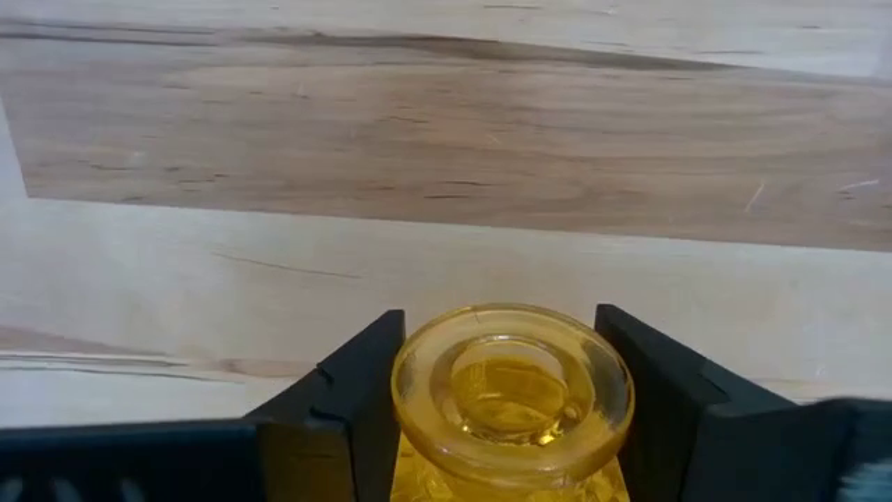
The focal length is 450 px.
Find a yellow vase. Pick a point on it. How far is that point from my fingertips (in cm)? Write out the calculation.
Where the fingertips would meet: at (498, 328), depth ≈ 10.9 cm
Yellow vase: at (512, 388), depth ≈ 8.6 cm
Forward = object depth - fingertip depth = 8.6 - 10.9 = -2.3 cm
Right of the fingertips ≈ 0.0 cm
Down from the fingertips ≈ 0.8 cm
Distance = sqrt(forward^2 + right^2 + down^2) = sqrt((-2.3)^2 + 0.0^2 + 0.8^2) = 2.4 cm
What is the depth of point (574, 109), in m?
0.108
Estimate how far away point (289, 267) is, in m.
0.119
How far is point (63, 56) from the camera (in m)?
0.098
